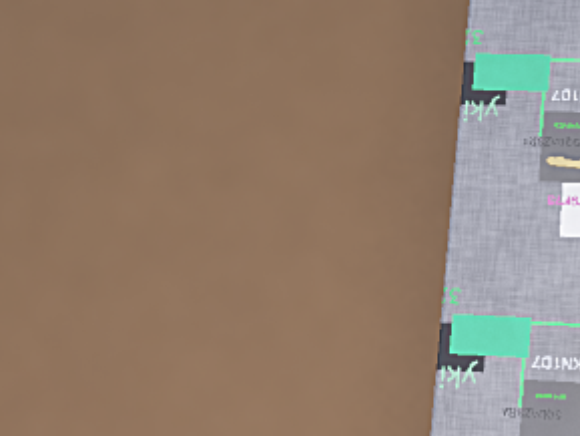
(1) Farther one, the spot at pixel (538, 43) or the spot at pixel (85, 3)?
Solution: The spot at pixel (85, 3)
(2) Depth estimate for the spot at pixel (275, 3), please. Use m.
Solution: 2.4 m
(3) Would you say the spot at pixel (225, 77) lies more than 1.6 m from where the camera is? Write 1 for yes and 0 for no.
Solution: 1
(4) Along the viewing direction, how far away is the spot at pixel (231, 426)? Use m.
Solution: 2.3 m
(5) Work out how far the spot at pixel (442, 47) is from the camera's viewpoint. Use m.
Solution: 2.4 m
